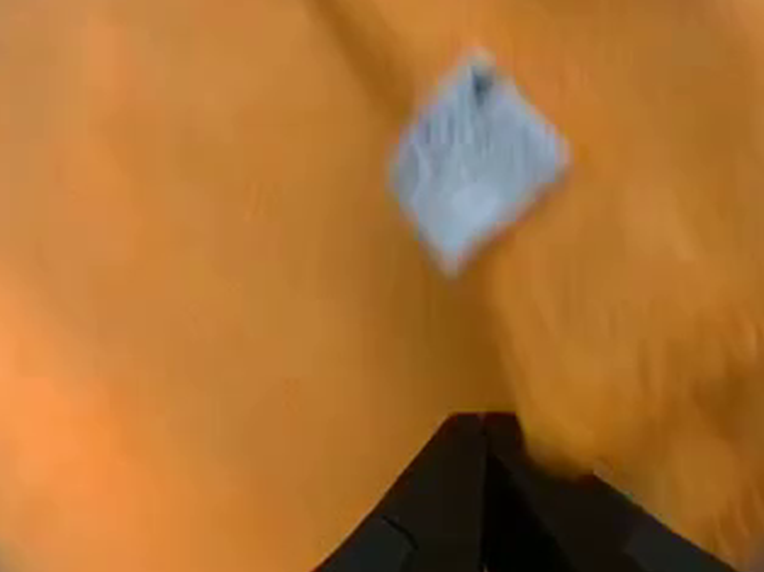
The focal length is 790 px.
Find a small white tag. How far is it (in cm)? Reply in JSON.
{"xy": [482, 152], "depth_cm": 11.0}
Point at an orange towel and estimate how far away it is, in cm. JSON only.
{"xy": [40, 91], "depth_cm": 15.5}
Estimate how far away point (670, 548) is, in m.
0.067
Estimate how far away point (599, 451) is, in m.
0.095
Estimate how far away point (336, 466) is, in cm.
12.8
